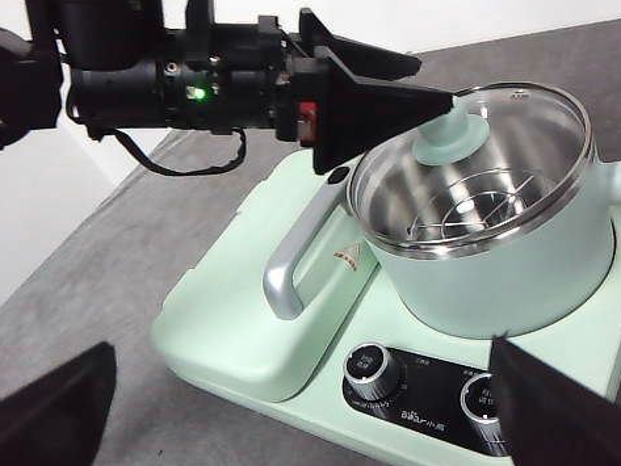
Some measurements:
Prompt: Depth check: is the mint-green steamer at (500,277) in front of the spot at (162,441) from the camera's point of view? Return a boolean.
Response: true

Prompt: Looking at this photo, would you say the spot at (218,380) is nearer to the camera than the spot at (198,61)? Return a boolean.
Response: false

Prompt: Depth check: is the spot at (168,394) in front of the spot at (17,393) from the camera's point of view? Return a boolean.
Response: false

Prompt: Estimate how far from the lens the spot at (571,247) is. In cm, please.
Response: about 34.7 centimetres

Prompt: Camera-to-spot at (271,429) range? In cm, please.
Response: about 48.7 centimetres

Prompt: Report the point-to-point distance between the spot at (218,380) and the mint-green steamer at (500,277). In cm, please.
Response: about 23.0 centimetres

